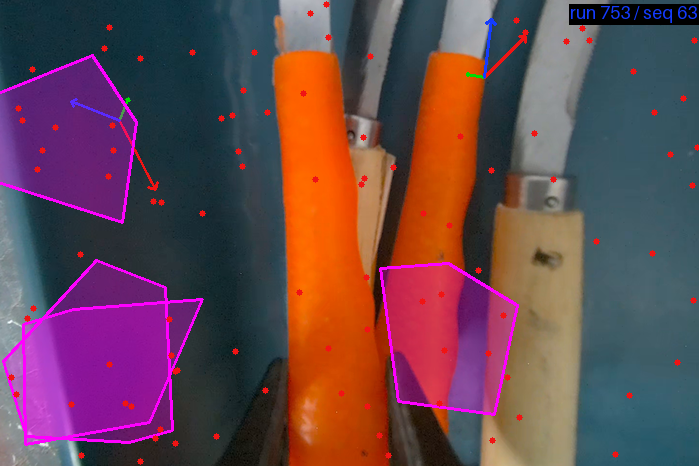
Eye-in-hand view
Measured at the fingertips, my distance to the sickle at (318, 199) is 0.052 metres.
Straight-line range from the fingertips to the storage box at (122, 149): 0.082 metres.
